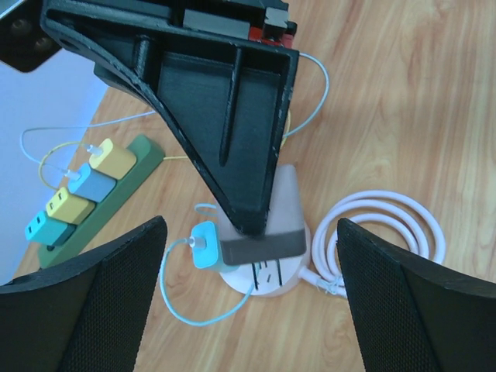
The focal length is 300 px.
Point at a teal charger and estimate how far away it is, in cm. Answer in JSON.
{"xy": [45, 230], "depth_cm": 40.4}
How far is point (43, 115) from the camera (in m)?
0.523
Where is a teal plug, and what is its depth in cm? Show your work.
Location: (204, 242)
Endpoints: (195, 226), (219, 271)
Size in pixels = √((219 - 195)² + (271 - 226)²) = 51 px
Actual size ≈ 4.8 cm
Distance = focal length × actual size / size in pixels = 300 × 4.8 / 51 = 28.2 cm
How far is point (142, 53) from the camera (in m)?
0.118
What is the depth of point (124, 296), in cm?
10.7
